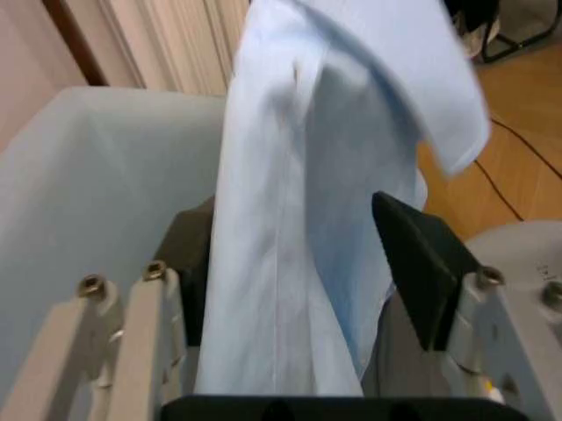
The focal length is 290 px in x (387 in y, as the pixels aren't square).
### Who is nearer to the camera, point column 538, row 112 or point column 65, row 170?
Point column 65, row 170, by the look of it.

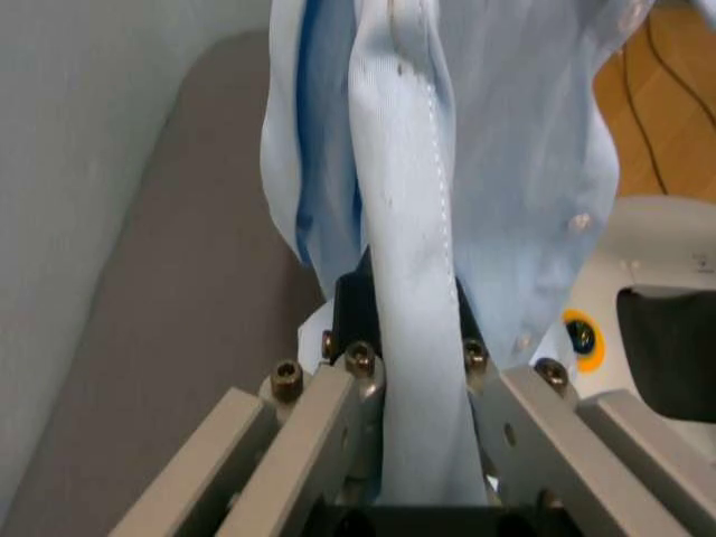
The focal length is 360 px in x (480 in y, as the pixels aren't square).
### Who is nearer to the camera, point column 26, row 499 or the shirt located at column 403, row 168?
The shirt located at column 403, row 168, by the look of it.

